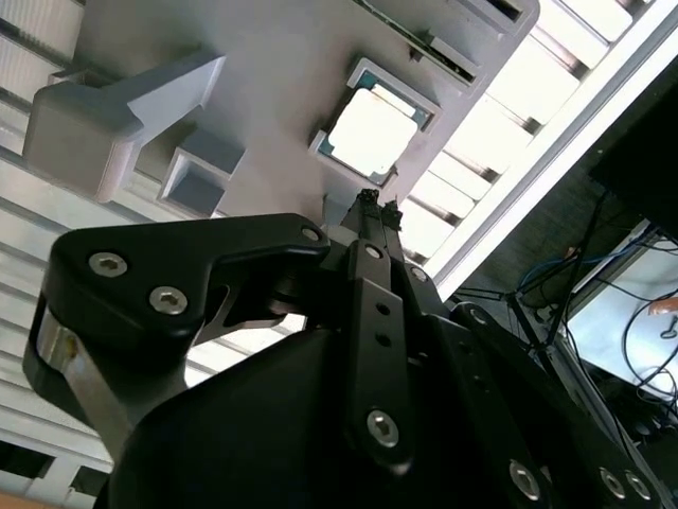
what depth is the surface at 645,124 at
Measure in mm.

1082 millimetres.

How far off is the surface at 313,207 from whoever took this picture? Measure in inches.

Depth: 11.5 inches.

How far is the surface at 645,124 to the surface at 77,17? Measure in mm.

Approximately 1288 millimetres.

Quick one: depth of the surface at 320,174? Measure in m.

I'd say 0.280 metres.

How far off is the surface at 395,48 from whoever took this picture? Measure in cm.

23.9 centimetres, roughly.

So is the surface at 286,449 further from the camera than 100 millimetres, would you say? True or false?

False.

